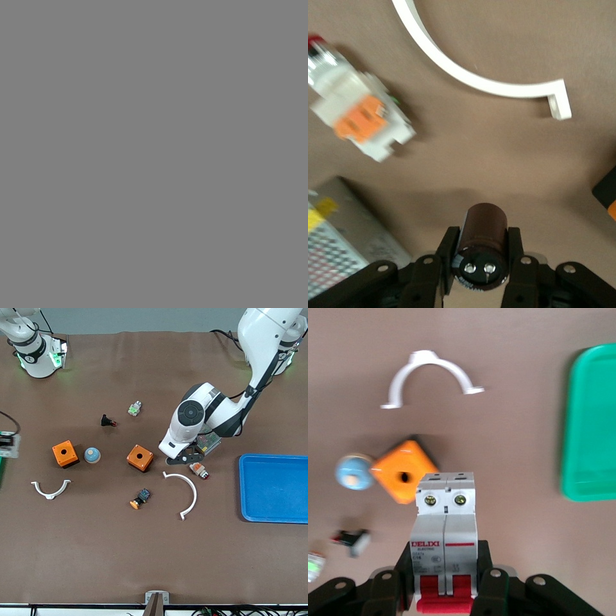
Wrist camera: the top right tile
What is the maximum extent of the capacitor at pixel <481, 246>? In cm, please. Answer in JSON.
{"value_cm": 5.2}
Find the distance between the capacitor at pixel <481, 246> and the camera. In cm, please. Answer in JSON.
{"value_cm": 12.3}
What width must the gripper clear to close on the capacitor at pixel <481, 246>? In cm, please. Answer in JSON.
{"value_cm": 2.7}
